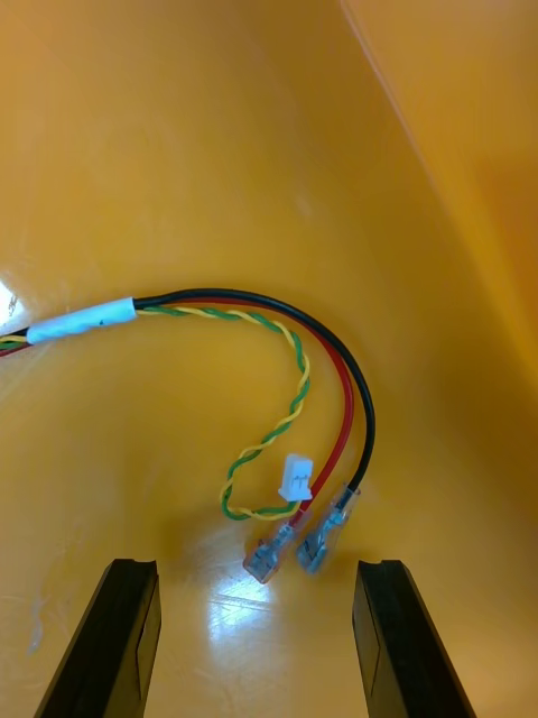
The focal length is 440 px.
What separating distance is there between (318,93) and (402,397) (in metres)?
0.07

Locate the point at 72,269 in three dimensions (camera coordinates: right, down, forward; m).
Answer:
(-0.040, -0.019, 0.094)

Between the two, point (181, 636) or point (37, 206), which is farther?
point (181, 636)

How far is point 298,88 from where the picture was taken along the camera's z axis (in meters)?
0.08

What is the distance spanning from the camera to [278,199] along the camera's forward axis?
90mm

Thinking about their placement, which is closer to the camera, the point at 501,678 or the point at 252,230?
the point at 252,230

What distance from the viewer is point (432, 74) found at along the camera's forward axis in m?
0.08

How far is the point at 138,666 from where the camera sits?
0.280ft

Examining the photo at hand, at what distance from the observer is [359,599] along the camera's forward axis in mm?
97

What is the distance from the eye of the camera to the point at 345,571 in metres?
0.11

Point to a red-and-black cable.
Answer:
(365, 394)

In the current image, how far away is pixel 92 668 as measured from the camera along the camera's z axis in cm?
7.3

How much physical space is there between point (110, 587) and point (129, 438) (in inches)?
1.25

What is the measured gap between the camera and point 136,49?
0.271 feet

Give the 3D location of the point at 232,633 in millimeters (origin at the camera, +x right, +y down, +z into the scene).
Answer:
(-7, 75, 120)

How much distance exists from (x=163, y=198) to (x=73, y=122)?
0.02 metres

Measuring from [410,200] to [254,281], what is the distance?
0.04 meters

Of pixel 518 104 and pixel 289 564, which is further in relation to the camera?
pixel 289 564
